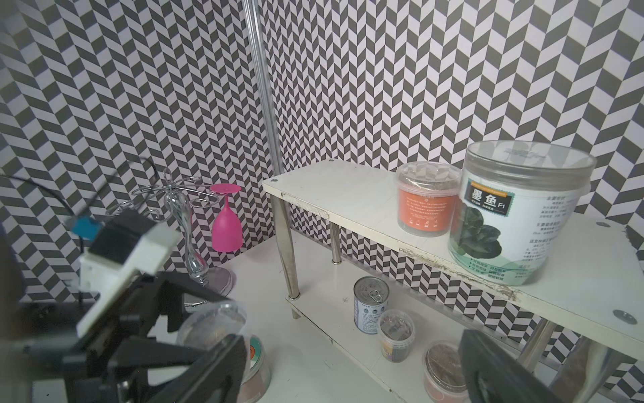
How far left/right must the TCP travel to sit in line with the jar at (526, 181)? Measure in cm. 13 centimetres right
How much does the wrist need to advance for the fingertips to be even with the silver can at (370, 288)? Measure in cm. 28 centimetres
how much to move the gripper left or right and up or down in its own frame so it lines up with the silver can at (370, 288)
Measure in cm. 6 centimetres right / 25 centimetres down
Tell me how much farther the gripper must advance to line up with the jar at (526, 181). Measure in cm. 9 centimetres
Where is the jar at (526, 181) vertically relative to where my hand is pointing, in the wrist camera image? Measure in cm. 3 centimetres up
